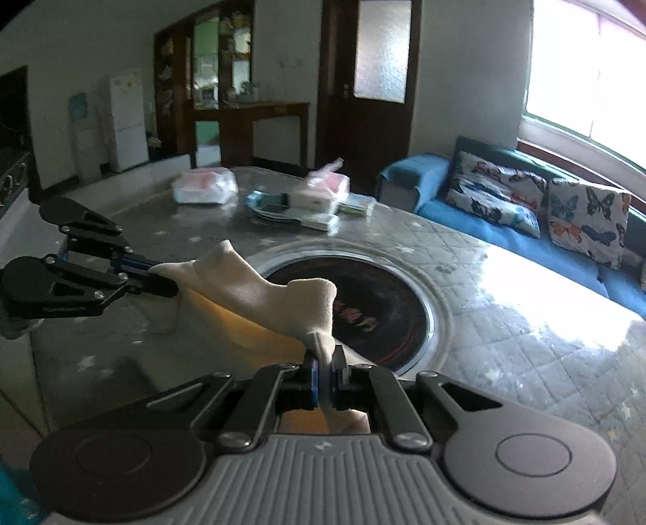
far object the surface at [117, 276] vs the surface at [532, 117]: The surface at [532, 117]
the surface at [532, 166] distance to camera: 4.8 ft
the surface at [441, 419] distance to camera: 0.2 ft
